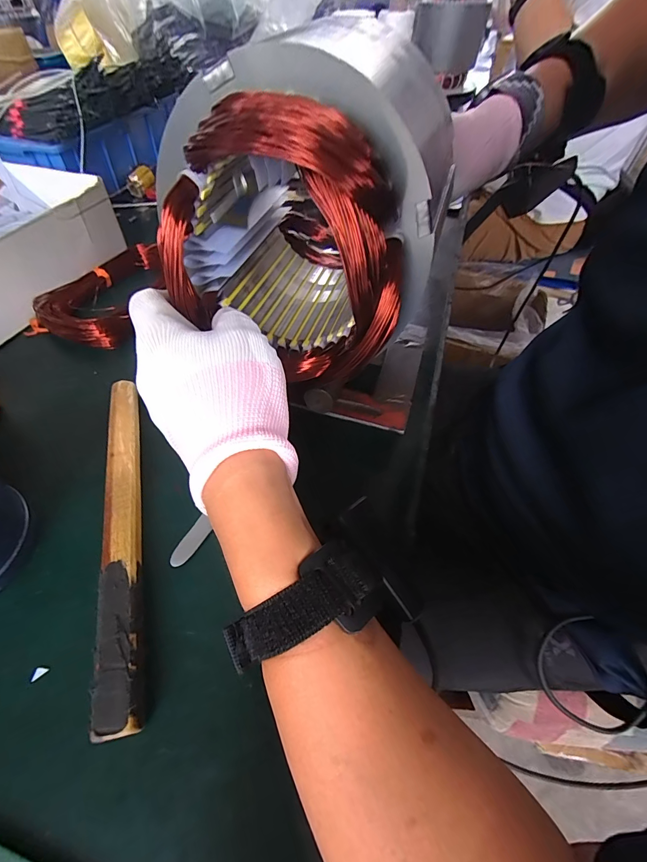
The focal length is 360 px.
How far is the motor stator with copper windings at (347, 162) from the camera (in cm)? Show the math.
Opposite edges: (328, 16), (326, 383)
True size ≈ 21.8 cm
Size in the image = √((328 − 326)² + (383 − 16)²) = 367 px
Depth = focal length × true size / size in the image = 360 × 21.8 / 367 = 21.4 cm
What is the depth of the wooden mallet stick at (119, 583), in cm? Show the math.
Opposite edges: (116, 382), (116, 739)
True size ≈ 24.0 cm
Size in the image = 739 − 382 = 357 px
Depth = focal length × true size / size in the image = 360 × 24.0 / 357 = 24.2 cm
